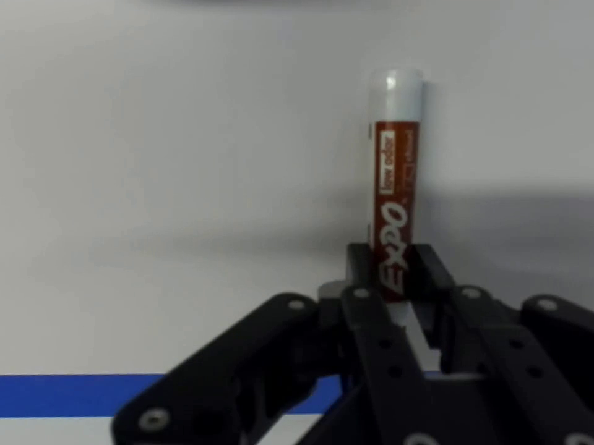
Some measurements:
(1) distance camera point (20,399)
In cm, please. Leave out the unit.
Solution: 21.3
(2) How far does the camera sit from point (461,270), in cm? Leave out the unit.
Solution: 19.6
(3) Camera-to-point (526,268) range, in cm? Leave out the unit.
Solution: 19.6
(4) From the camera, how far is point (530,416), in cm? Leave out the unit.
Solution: 7.4
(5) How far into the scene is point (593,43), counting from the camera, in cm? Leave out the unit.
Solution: 16.6
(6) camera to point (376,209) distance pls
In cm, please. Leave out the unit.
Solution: 16.4
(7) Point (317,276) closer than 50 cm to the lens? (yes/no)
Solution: yes
